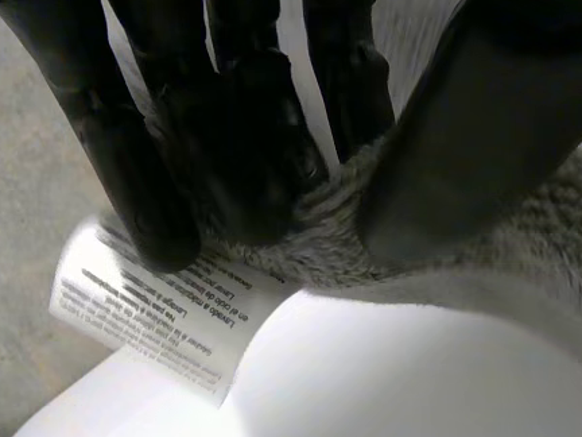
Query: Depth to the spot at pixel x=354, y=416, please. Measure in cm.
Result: Depth: 29.9 centimetres.
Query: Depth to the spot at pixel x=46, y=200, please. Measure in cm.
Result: Depth: 53.4 centimetres.
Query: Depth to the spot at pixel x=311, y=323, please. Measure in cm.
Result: Depth: 40.9 centimetres.
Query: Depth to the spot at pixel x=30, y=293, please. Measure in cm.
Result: Depth: 54.6 centimetres.
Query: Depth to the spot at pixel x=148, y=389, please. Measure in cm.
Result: Depth: 46.4 centimetres.
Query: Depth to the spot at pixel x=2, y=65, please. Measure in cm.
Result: Depth: 50.4 centimetres.
